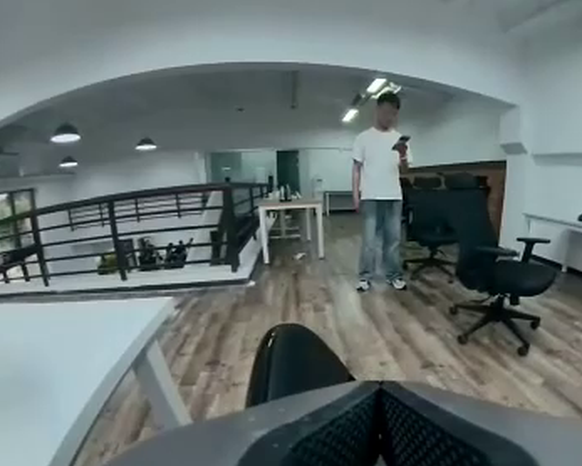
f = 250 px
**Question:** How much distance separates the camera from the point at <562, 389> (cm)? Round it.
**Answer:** The depth is 64 centimetres.

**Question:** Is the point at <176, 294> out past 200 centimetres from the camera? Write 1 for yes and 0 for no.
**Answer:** 1

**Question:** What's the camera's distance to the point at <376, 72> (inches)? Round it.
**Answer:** About 96 inches from the camera.

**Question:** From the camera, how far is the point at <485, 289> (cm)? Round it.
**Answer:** It's roughly 116 centimetres from the lens.

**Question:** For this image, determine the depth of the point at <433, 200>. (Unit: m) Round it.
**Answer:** Looks like 2.51 metres.

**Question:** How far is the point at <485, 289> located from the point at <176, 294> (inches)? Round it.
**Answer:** It's about 107 inches.

